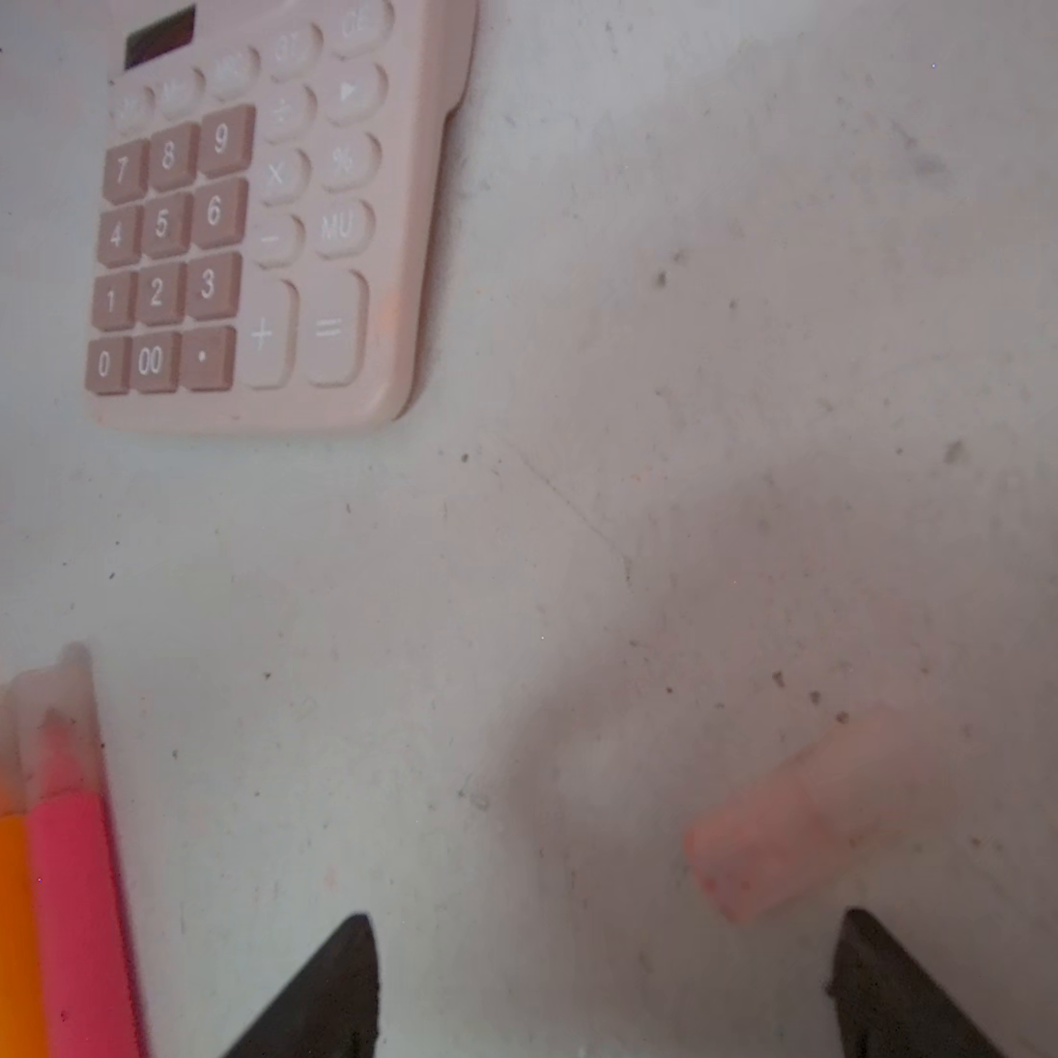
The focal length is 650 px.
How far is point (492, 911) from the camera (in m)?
0.123
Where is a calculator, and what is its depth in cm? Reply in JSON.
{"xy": [267, 220], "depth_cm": 15.2}
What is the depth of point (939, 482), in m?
0.102
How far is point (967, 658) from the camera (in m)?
0.097
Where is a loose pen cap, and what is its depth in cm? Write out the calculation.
Pixel: (800, 813)
Endpoints: (697, 879), (934, 743)
Apparent span = √((934 − 697)² + (879 − 743)²) = 273 px
Physical span ≈ 4.3 cm
Depth = focal length × physical span ÷ apparent span = 650 × 4.3 ÷ 273 = 10.2 cm
